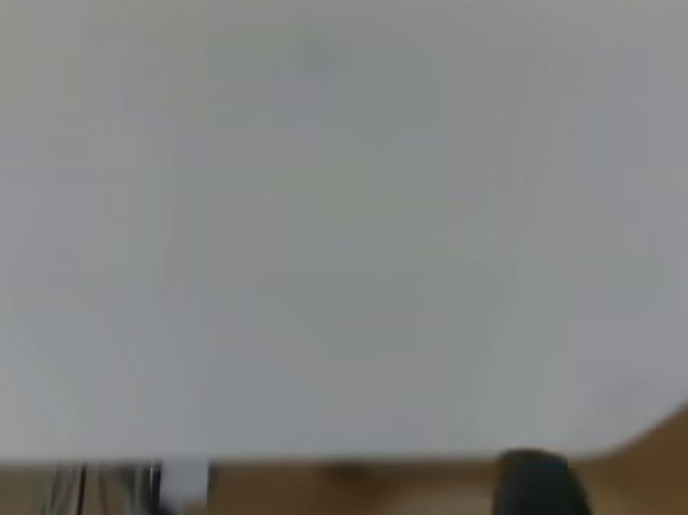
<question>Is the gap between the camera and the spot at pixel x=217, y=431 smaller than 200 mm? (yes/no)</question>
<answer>no</answer>
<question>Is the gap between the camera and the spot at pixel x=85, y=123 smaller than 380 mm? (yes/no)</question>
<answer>no</answer>
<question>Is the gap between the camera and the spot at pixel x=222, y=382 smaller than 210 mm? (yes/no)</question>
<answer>no</answer>
